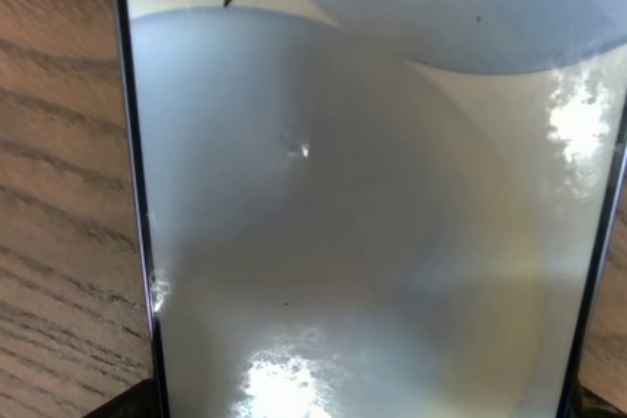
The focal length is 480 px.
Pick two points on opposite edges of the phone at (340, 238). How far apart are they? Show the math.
Actual size ≈ 7.3 cm
Edges: (141, 238), (607, 238)
Apparent size = 607 − 141 = 466 px
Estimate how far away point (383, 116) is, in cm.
6.8
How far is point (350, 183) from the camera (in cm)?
7.0
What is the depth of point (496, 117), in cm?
6.7
